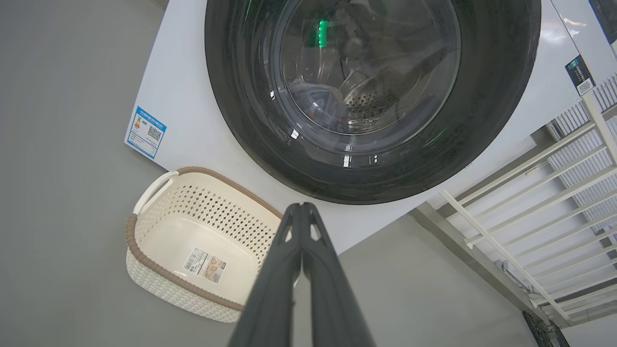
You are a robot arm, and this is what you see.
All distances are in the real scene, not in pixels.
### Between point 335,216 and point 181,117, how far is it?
378 millimeters.

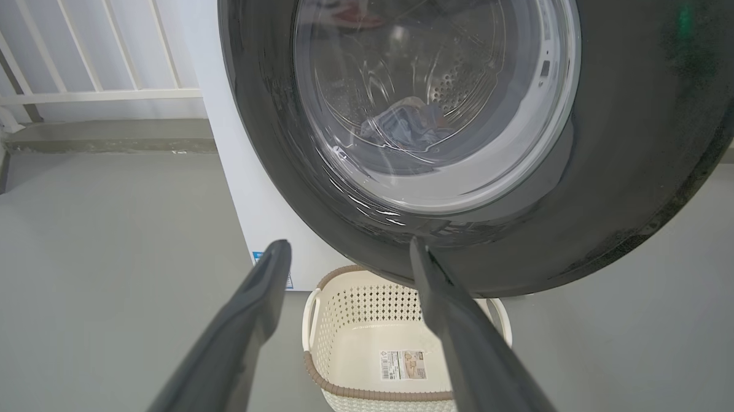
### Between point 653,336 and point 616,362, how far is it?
110 millimeters.

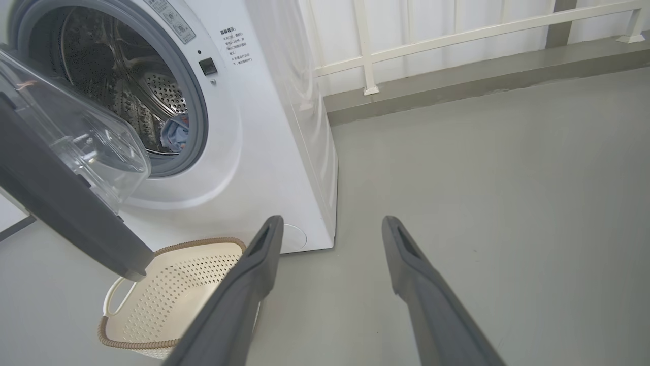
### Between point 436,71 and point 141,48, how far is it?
1094 millimeters.

